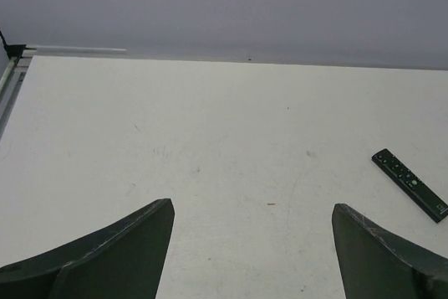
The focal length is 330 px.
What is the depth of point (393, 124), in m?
0.650
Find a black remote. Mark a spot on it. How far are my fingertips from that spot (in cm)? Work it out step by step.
Where the fingertips would meet: at (251, 209), depth ≈ 14.9 cm
Black remote: at (396, 171), depth ≈ 55.7 cm
Forward = object depth - fingertip depth = 55.7 - 14.9 = 40.8 cm
Right of the fingertips ≈ 23.3 cm
Down from the fingertips ≈ -1.7 cm
Straight-line distance = √(forward² + right² + down²) = √(40.8² + 23.3² + (-1.7)²) = 47.0 cm
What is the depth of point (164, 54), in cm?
68.9
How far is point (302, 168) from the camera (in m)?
0.542
